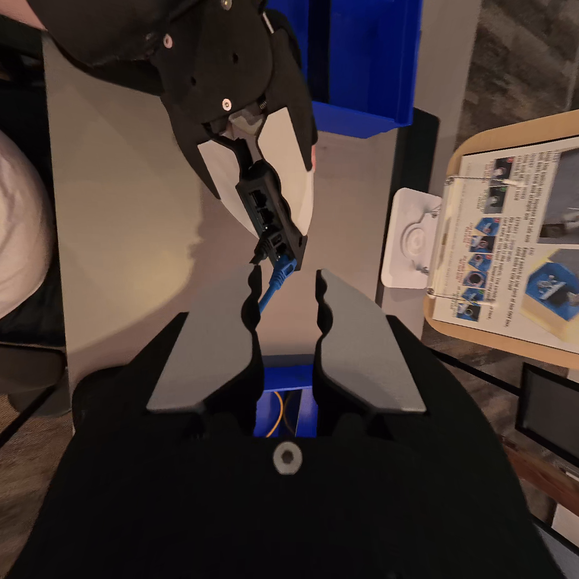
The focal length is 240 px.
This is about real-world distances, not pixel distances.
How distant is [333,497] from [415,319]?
68.5 cm

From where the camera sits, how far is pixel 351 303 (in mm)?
99

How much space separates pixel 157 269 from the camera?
1.281 feet

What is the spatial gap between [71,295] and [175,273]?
0.142 metres

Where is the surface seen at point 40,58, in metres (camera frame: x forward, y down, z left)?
(0.366, -0.348, 0.376)

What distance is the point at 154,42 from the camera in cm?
10.3

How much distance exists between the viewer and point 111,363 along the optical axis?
15.31 inches

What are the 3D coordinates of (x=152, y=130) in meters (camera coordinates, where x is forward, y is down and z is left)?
(0.355, -0.233, 0.200)

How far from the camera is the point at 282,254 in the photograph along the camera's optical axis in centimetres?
20.6

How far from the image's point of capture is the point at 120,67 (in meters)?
0.317

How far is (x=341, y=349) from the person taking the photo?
7.8cm

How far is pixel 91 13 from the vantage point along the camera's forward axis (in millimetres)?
76

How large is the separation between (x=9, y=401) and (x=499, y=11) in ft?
10.599

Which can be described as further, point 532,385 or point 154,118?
point 532,385

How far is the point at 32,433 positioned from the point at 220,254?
119.7cm

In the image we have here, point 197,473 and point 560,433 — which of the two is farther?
point 560,433

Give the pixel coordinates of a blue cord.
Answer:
(277, 279)

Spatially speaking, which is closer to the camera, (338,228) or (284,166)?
(284,166)
